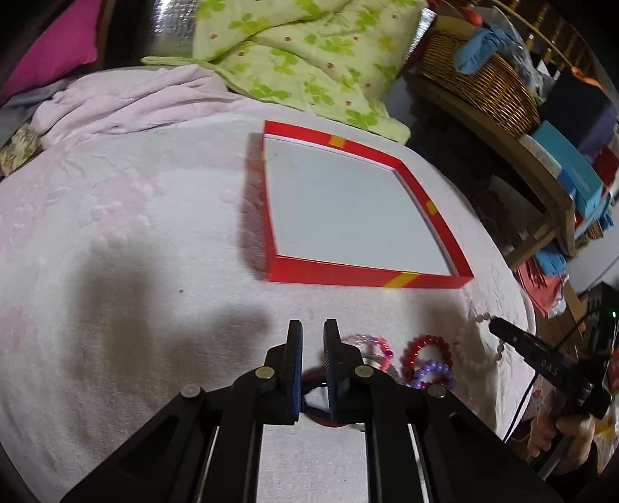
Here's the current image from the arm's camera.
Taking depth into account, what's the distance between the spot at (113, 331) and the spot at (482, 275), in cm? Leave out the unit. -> 49.9
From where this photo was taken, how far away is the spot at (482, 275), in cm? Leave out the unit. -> 34.2
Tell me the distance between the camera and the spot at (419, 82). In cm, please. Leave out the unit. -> 63.8
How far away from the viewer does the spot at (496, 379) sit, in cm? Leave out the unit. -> 21.2
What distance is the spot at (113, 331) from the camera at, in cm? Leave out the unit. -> 12.0
